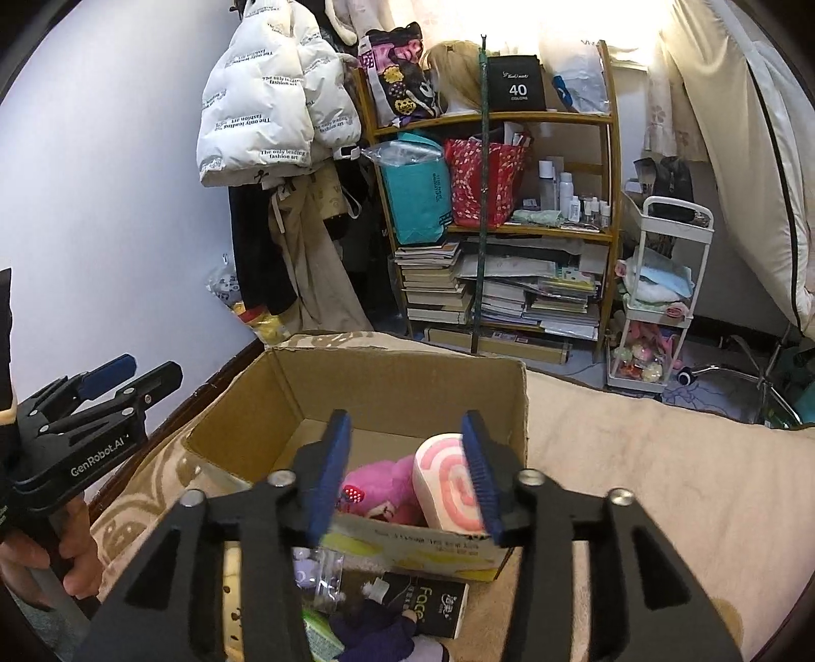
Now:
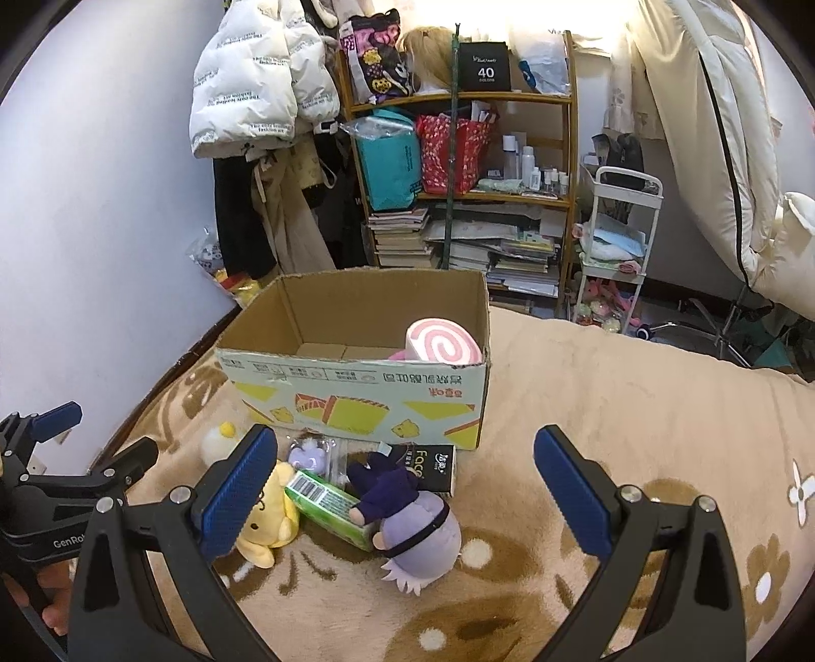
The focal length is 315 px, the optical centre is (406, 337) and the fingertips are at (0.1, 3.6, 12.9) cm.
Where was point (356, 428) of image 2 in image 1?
[352, 551]
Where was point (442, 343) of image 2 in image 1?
[461, 476]
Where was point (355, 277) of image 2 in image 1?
[359, 358]
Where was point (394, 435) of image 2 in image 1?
[395, 564]
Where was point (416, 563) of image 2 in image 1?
out of view
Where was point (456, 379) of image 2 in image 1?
[471, 546]
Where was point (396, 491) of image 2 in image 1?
[385, 653]
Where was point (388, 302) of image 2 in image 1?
[401, 389]
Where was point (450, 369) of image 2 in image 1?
[462, 539]
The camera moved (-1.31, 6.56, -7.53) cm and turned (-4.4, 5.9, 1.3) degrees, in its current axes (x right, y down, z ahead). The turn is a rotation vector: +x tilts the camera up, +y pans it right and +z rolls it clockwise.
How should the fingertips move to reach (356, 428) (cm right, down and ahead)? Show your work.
In image 1: (352, 551)
Lens distortion: too large to triangulate
Depth ≈ 28.1 cm
Right of the camera ≈ -4.6 cm
Down from the camera ≈ 8.4 cm
From the fingertips = (right, down, depth) - fingertips = (-4.6, 8.4, 28.1) - (0.1, 3.6, 12.9) = (-4.7, 4.8, 15.2) cm
Between the fingers? no
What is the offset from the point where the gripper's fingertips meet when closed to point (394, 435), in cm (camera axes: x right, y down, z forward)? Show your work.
In image 1: (395, 564)
Lens distortion: too large to triangulate
Depth ≈ 27.8 cm
Right of the camera ≈ -1.1 cm
Down from the camera ≈ 8.9 cm
From the fingertips = (right, down, depth) - fingertips = (-1.1, 8.9, 27.8) - (0.1, 3.6, 12.9) = (-1.2, 5.3, 14.9) cm
Between the fingers? no
